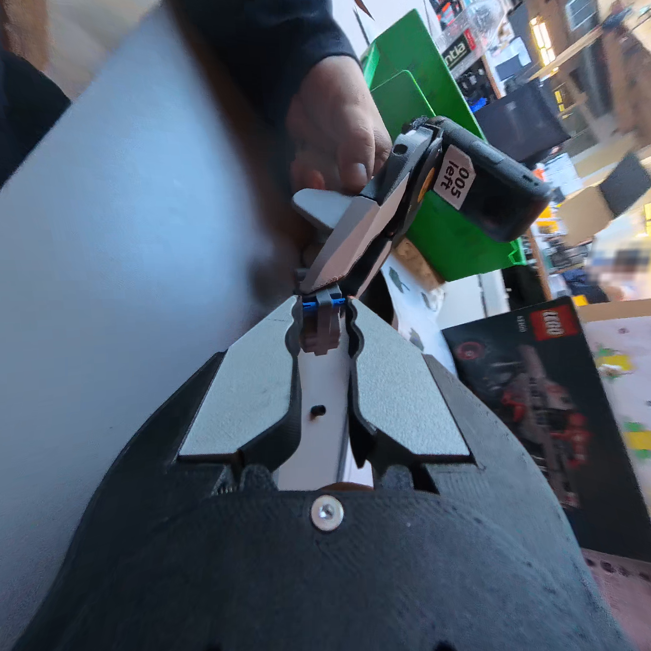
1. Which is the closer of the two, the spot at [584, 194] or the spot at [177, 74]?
spot at [177, 74]
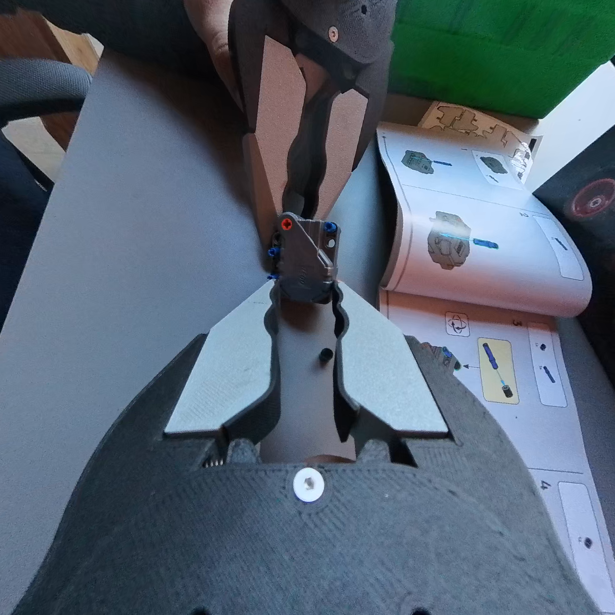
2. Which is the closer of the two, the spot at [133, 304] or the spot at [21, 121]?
spot at [133, 304]
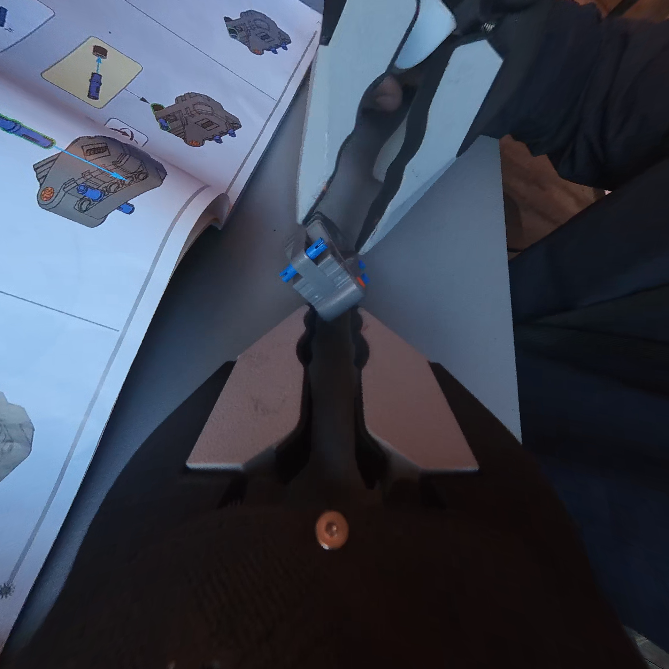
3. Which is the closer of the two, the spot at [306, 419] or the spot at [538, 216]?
spot at [306, 419]
